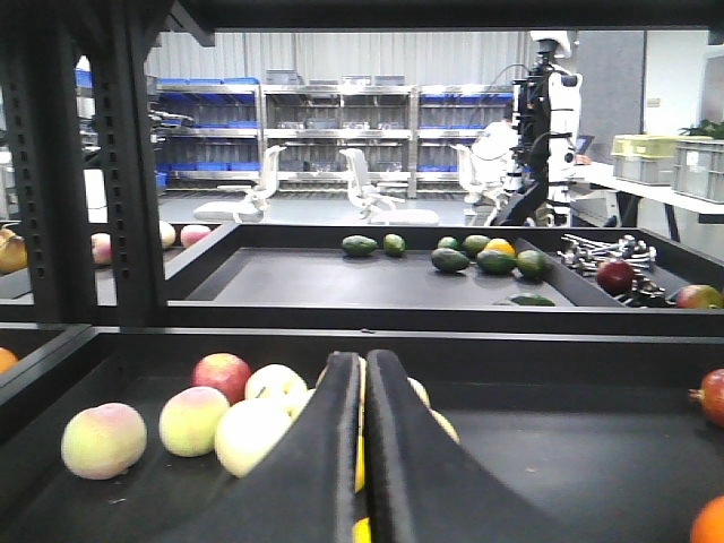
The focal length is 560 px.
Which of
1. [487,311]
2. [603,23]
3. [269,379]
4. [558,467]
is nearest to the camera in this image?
[558,467]

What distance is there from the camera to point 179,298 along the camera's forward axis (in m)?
1.098

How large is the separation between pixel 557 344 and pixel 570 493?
25.7cm

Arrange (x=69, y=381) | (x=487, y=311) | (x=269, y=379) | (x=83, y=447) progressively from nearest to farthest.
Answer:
1. (x=83, y=447)
2. (x=269, y=379)
3. (x=69, y=381)
4. (x=487, y=311)

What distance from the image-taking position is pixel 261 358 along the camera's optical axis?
0.808 meters

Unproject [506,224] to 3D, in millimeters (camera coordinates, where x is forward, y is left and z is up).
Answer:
(2464, -649, 133)

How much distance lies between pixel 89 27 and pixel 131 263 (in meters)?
0.318

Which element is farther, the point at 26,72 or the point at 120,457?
the point at 26,72

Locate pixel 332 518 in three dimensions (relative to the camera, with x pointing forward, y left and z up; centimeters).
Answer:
(6.2, 0.3, -2.9)

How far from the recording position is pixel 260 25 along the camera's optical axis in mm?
1127

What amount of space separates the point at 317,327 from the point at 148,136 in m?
0.391

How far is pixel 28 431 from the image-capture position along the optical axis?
2.056ft

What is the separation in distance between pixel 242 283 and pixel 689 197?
1890 millimetres

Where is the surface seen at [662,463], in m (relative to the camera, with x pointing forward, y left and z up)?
(0.622, -0.336, -0.231)

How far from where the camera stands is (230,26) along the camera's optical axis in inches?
44.51

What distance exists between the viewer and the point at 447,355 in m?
0.800

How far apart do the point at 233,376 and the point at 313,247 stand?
907 millimetres

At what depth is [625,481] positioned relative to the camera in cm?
59.1

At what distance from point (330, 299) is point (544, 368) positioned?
18.83 inches

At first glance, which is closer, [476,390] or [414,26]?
[476,390]

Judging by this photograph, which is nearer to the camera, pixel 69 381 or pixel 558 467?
pixel 558 467

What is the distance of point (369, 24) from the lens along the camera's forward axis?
1.103 m

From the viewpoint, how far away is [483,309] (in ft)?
2.943
